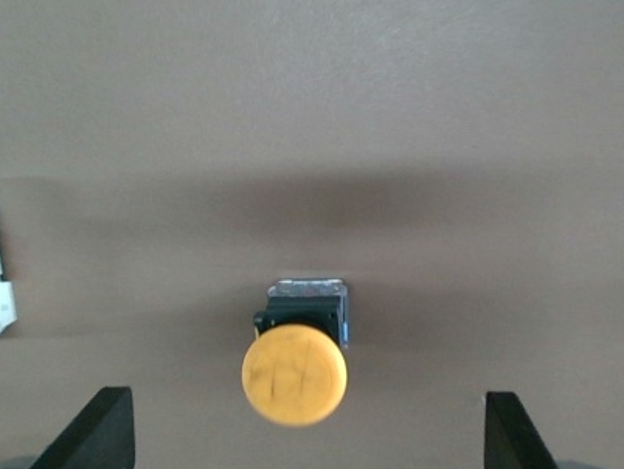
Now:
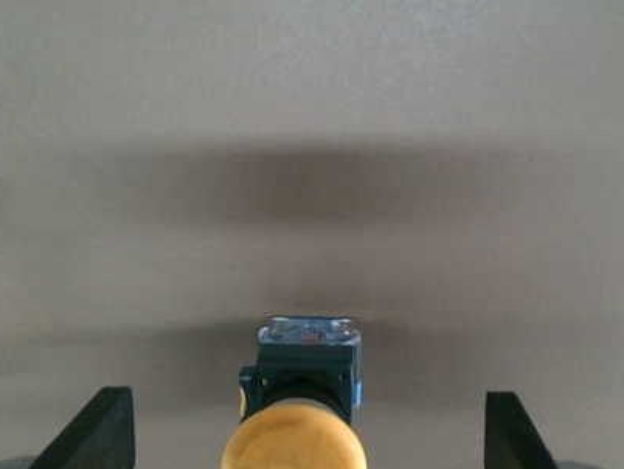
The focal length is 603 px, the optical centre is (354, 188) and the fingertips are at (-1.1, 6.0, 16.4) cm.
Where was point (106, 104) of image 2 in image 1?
[145, 121]
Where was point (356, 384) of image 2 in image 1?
[342, 323]
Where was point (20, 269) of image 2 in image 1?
[85, 251]
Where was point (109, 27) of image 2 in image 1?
[145, 62]
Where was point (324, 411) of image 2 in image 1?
[314, 330]
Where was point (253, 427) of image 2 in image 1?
[263, 342]
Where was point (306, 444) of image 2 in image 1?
[301, 352]
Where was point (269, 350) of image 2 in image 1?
[276, 300]
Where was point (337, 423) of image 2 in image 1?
[323, 337]
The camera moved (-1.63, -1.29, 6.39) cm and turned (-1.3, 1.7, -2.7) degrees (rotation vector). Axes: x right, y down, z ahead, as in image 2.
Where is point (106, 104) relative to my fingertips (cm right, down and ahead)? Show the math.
Same point in image 1: (145, 121)
Lens distortion: small
Without the rotation = (145, 121) rotated by (1.3, -1.7, 2.7) degrees = (128, 96)
Disparity in x = 128 - 106 = 22 px
Pixels from centre = 128 - 354 = -226 px
Depth = (focal length · move right - pixels from centre · move ahead) / disparity = (603 · (-1.63) - (-226) · 6.39) / 22 = (-982.89 - (-1444.14)) / 22 = 461.25 / 22 = 21.0 cm
Right of the camera = (x - centre x) · depth / focal length = (106 - 354) · 21.0 / 603 = -8.6 cm
Down from the camera = (y - centre y) · depth / focal length = (104 - 188) · 21.0 / 603 = -2.9 cm
Offset = (right, down, depth) - fingertips = (-8.6, -2.9, 21.0) - (-1.1, 6.0, 16.4) = (-7.5, -8.9, 4.6) cm
Between the fingers? no
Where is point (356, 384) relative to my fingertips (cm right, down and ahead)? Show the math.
Same point in image 1: (342, 323)
Lens distortion: small
Without the rotation = (342, 323) rotated by (1.3, -1.7, 2.7) degrees = (318, 308)
Disparity in y = 308 - 384 = -76 px
Pixels from centre = 308 - 188 = 120 px
Depth = (focal length · move down - pixels from centre · move ahead) / disparity = (603 · (-1.29) - 120 · 6.39) / (-76) = (-777.87 - 766.8) / (-76) = -1544.67 / (-76) = 20.3 cm
Right of the camera = (x - centre x) · depth / focal length = (356 - 354) · 20.3 / 603 = 0.1 cm
Down from the camera = (y - centre y) · depth / focal length = (384 - 188) · 20.3 / 603 = 6.6 cm
Offset = (right, down, depth) - fingertips = (0.1, 6.6, 20.3) - (-1.1, 6.0, 16.4) = (1.2, 0.6, 3.9) cm
Between the fingers? no
